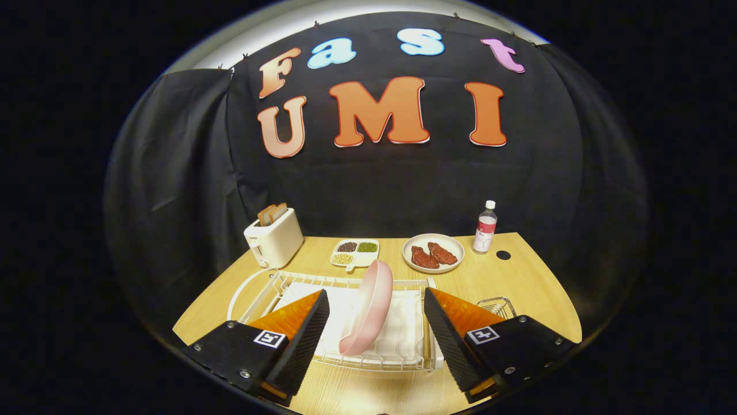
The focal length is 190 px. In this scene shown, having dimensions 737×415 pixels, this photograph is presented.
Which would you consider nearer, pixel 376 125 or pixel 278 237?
pixel 278 237

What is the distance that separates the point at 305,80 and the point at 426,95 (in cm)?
50.0

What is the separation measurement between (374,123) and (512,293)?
2.460ft

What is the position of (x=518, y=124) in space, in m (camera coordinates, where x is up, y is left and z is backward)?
(0.402, -0.557, -0.477)

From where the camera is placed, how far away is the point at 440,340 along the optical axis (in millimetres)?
86

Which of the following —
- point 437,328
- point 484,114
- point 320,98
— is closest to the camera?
point 437,328

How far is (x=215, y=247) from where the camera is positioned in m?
0.699

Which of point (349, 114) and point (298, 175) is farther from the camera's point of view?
point (298, 175)

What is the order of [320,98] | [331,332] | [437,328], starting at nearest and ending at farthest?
[437,328] < [331,332] < [320,98]

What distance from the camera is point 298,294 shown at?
420 millimetres

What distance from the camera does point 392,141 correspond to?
626mm

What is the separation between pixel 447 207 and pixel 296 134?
701 millimetres

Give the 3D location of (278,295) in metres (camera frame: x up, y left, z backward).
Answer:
(-0.244, 0.253, -0.412)

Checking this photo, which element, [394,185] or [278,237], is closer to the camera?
[278,237]

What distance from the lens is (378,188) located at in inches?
28.19

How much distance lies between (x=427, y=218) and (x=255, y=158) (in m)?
0.868

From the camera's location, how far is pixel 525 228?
0.642 metres

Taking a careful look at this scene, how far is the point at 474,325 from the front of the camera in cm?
7.6

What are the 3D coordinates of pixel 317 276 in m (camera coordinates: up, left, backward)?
(-0.164, 0.131, -0.404)

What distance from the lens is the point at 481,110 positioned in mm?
500

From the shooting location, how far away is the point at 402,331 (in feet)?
0.987

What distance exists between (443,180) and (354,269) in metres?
0.469

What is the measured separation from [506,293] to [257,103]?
4.160 feet
